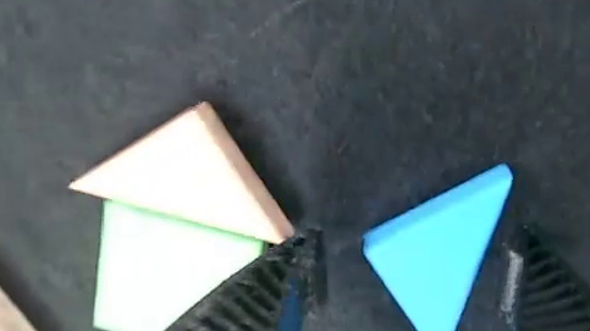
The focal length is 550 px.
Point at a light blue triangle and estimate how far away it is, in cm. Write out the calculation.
Location: (442, 246)
Endpoints: (379, 226), (479, 265)
Size in pixels = √((479 − 379)² + (265 − 226)²) = 107 px
Physical size ≈ 2.3 cm
Distance = focal length × physical size ÷ size in pixels = 550 × 2.3 ÷ 107 = 11.8 cm
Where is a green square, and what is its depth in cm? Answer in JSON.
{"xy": [160, 266], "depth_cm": 12.6}
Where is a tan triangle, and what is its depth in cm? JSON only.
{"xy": [185, 174], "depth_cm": 11.7}
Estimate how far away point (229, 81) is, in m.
0.115
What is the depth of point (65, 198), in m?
0.129
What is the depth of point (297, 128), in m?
0.118
